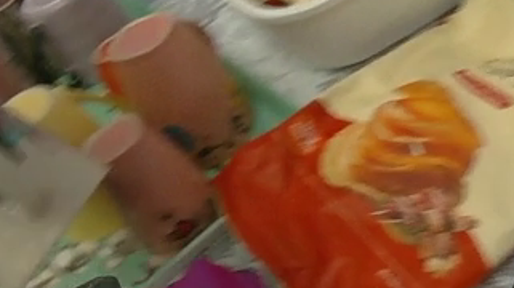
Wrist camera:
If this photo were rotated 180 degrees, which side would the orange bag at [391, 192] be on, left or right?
left

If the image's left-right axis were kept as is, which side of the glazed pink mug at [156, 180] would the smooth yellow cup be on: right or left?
left

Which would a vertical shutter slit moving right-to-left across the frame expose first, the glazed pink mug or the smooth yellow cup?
the glazed pink mug

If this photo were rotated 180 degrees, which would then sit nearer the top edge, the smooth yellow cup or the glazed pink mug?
the glazed pink mug

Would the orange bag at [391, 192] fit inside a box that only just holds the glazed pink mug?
no

